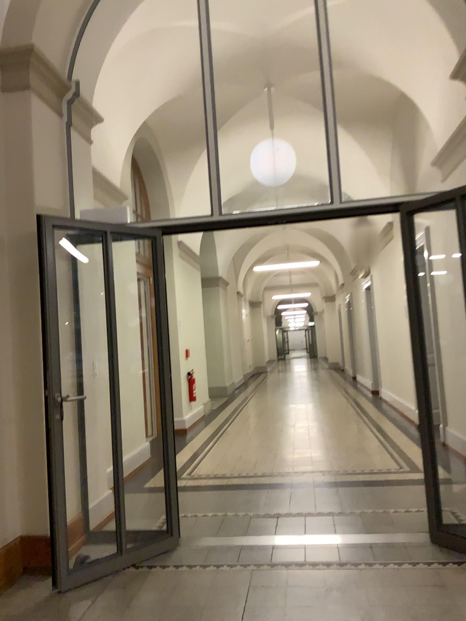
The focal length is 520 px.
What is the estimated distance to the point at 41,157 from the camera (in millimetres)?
3531

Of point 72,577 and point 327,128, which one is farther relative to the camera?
point 327,128

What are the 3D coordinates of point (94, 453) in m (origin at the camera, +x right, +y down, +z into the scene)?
(-1.05, 1.15, 3.95)

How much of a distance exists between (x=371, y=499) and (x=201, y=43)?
361 cm

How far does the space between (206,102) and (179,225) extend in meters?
0.92

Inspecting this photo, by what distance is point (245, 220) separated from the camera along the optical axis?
3492mm

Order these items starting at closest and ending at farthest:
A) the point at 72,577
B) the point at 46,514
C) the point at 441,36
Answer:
1. the point at 72,577
2. the point at 46,514
3. the point at 441,36

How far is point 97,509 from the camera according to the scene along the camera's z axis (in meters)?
3.82

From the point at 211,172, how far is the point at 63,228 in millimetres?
1106

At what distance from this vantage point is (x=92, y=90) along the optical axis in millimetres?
4195

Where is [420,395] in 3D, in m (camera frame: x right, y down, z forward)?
(1.20, 0.58, 3.28)

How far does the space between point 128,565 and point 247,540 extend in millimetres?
768

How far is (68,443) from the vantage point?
3.37 m

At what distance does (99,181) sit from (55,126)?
0.48 metres

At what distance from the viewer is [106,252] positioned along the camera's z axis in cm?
329

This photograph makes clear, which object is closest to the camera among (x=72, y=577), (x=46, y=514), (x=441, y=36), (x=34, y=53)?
(x=72, y=577)

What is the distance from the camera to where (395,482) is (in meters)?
4.35

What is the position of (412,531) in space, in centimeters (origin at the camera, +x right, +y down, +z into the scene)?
(116, 146, 330)

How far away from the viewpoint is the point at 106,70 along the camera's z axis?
4117mm

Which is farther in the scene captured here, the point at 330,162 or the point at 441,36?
the point at 441,36

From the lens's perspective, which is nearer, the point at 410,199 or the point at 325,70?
the point at 410,199

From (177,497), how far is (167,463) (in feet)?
3.94

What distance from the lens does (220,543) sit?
131 inches
